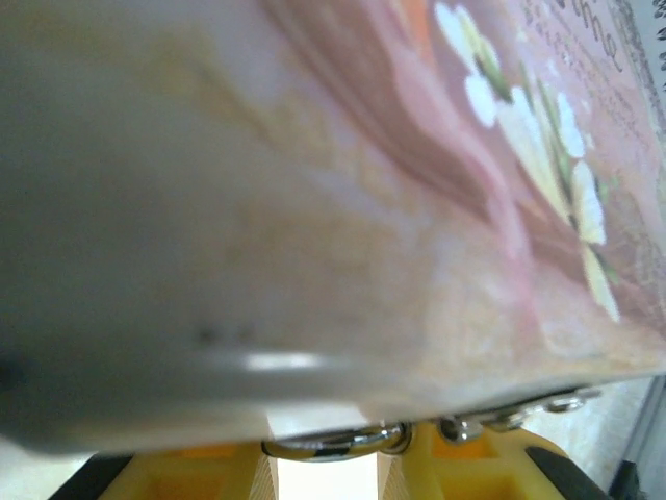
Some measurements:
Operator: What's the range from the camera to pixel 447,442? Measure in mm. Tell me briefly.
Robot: 72 millimetres from the camera.
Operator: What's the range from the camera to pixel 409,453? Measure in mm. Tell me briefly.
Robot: 64 millimetres from the camera.
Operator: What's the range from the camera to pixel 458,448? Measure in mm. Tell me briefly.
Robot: 72 millimetres from the camera.
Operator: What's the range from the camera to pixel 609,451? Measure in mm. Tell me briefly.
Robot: 375 millimetres from the camera.
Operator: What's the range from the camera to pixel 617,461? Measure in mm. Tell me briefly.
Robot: 389 millimetres from the camera.
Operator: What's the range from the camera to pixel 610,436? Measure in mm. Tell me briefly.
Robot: 380 millimetres from the camera.
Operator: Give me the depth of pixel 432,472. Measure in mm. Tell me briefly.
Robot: 59 millimetres.
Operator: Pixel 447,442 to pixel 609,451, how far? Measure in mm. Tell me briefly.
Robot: roughly 415 millimetres
